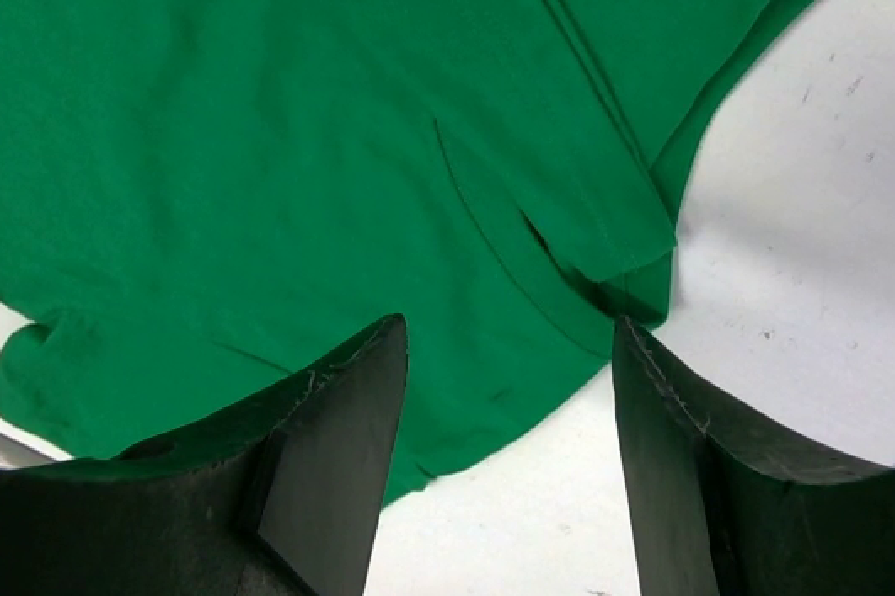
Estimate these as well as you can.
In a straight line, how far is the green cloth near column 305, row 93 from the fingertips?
13 cm away.
